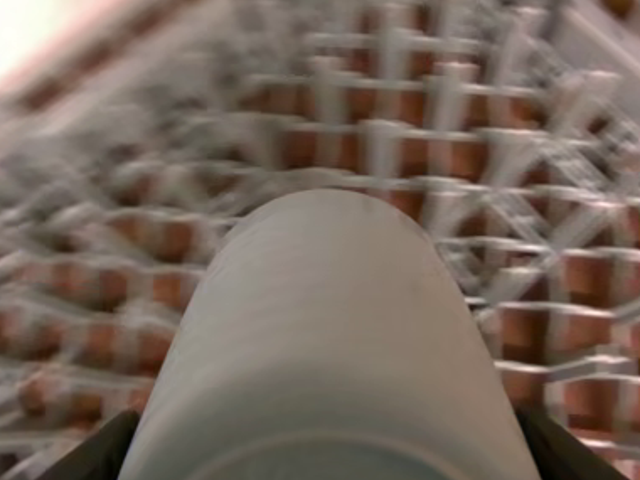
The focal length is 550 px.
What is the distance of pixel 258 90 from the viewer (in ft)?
1.26

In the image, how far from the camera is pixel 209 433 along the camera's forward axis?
0.215ft

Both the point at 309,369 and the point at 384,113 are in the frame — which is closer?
the point at 309,369

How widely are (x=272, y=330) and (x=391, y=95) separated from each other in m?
0.32

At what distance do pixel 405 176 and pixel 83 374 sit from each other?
246mm

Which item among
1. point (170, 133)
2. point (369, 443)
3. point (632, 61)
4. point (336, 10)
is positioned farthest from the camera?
point (170, 133)

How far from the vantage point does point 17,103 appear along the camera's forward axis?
327 mm

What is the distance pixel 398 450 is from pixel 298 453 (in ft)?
0.04

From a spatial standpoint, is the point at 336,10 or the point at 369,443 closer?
the point at 369,443

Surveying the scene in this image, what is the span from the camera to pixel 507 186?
35.2cm

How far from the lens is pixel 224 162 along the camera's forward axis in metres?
0.38

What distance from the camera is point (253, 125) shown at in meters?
0.38

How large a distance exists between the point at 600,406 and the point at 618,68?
0.20 m

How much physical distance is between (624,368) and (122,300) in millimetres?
316

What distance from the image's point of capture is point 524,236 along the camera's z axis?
1.124 ft

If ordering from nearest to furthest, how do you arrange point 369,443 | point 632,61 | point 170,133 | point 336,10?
point 369,443
point 632,61
point 336,10
point 170,133

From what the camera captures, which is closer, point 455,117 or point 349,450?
point 349,450

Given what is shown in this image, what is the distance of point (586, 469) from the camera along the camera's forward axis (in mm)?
70

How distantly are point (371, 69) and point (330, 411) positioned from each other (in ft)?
1.10

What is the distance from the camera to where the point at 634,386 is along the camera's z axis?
1.046 feet

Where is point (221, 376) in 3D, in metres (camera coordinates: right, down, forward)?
(-0.012, 0.017, 0.068)

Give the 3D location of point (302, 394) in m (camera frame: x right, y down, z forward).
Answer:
(-0.002, 0.019, 0.066)

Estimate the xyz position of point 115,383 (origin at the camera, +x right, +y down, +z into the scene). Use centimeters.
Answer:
(-13.0, 9.1, 34.1)
